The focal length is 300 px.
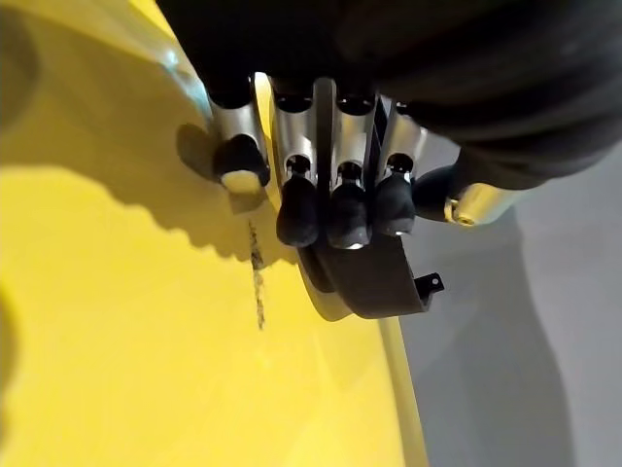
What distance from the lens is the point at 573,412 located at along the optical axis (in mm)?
546

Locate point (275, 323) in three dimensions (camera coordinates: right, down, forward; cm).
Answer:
(-1.8, 3.0, 12.8)

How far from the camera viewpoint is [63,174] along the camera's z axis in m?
0.069

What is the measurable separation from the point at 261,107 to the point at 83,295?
5.07 inches

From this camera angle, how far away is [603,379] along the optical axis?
1.766 feet

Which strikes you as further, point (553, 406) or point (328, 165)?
point (553, 406)

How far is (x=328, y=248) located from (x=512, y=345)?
0.620 m

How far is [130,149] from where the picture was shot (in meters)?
0.086

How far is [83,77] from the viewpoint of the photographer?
7.7 centimetres

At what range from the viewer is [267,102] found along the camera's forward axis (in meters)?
0.160

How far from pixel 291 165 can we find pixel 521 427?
70.7 cm

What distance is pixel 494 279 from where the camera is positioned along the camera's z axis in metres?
0.626

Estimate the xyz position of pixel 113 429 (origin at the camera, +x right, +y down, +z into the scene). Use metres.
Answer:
(-0.042, 0.037, 0.062)

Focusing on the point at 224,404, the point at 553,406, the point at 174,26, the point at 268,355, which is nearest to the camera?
the point at 174,26

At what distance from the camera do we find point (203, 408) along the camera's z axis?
0.088 meters

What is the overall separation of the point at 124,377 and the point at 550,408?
0.732 m

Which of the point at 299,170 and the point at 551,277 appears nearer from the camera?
the point at 299,170

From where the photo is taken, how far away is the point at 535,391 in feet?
1.877

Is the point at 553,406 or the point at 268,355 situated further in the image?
the point at 553,406

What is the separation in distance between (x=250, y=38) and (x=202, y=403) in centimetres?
9.3

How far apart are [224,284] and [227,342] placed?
0.020 metres

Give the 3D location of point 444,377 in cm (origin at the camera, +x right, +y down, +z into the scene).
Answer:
(26.1, 25.9, 62.6)

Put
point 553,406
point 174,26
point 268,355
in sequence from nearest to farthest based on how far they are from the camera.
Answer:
1. point 174,26
2. point 268,355
3. point 553,406
